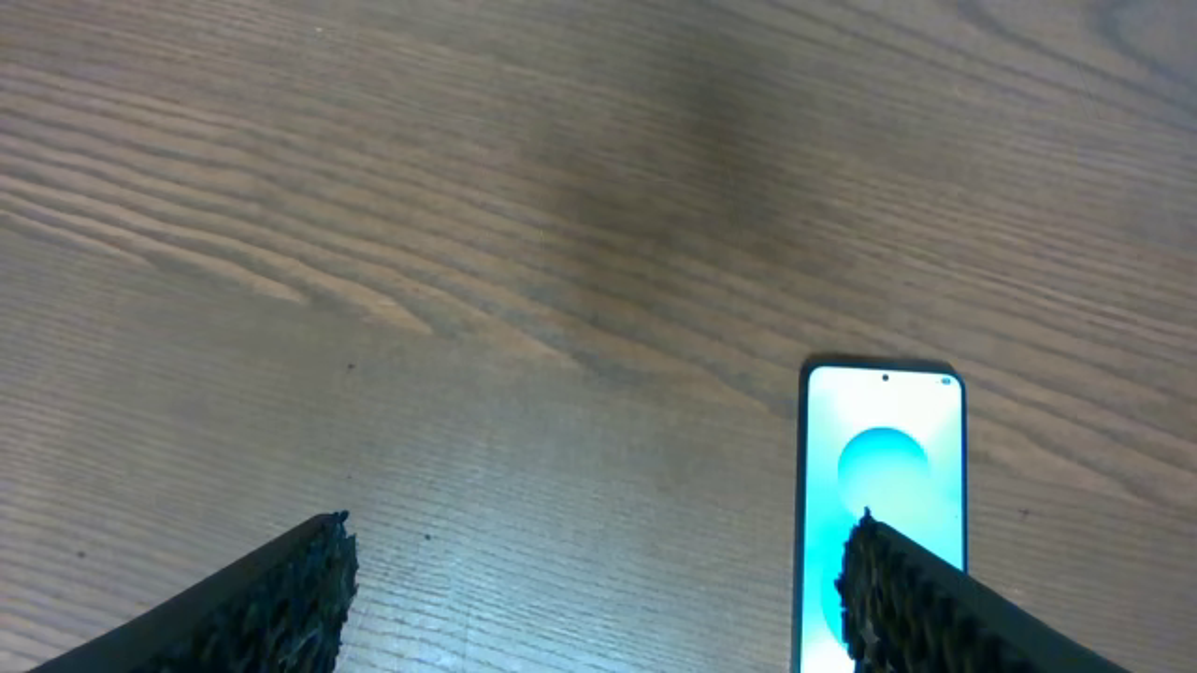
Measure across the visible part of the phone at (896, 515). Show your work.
Real span ≈ 7.8 cm
Edges: (797, 513), (965, 517)
Span in the image = √((965 - 797)² + (517 - 513)²) = 168 px
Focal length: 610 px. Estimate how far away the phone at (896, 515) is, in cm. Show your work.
Distance from the camera = focal length × real span / span in the image = 610 × 7.8 / 168 = 28.3 cm
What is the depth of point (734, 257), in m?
0.30
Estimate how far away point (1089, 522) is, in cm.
28.4
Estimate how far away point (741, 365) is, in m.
0.29
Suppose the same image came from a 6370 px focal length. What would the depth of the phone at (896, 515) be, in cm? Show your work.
Distance from the camera = focal length × real span / span in the image = 6370 × 7.8 / 168 = 295.8 cm
